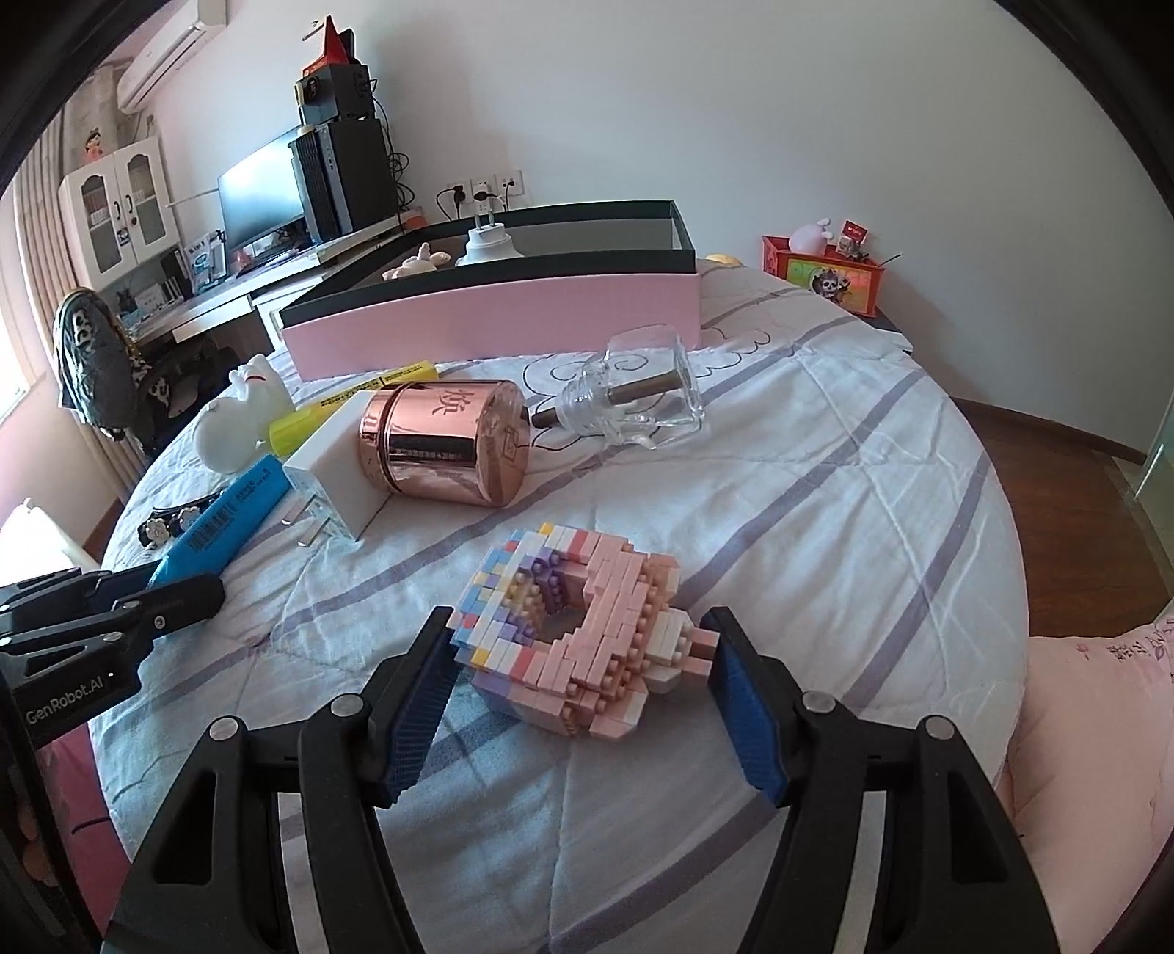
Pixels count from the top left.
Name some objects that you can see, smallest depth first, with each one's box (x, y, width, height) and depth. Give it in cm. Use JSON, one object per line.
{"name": "copper metallic jar", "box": [360, 381, 170, 126], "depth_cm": 14.0}
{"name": "white power adapter", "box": [284, 391, 106, 149], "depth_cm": 14.2}
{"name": "white animal figurine", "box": [194, 355, 101, 120], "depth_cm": 19.3}
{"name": "yellow marker", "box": [269, 362, 170, 97], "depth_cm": 20.4}
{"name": "pink and black box", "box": [280, 201, 421, 179], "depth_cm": 21.8}
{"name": "white animal figurine", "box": [383, 242, 68, 38], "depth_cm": 29.5}
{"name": "white power adapter", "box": [456, 181, 67, 85], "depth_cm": 31.4}
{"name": "black computer tower", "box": [316, 119, 82, 116], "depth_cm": 95.0}
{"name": "white animal figurine", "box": [788, 218, 46, 38], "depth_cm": 96.4}
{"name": "black computer tower", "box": [290, 129, 53, 115], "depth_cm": 97.2}
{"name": "red box", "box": [763, 236, 121, 82], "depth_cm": 97.3}

